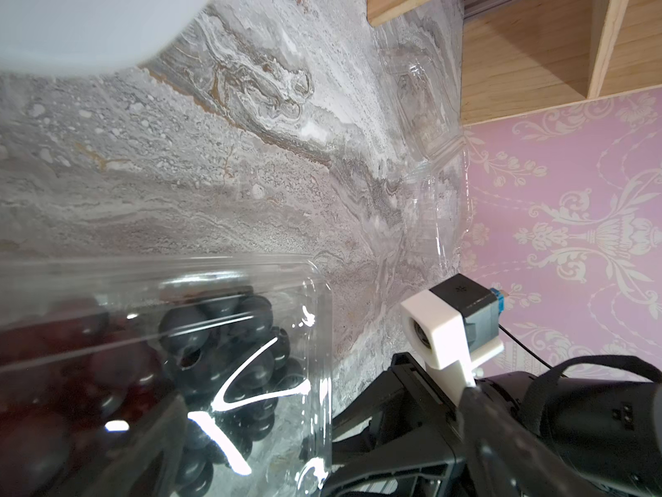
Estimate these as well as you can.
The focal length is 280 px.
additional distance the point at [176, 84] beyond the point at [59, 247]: 34 mm
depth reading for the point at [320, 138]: 251 mm
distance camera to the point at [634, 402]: 163 mm
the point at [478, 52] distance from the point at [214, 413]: 725 mm
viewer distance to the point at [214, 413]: 130 mm
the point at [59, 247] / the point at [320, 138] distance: 195 mm
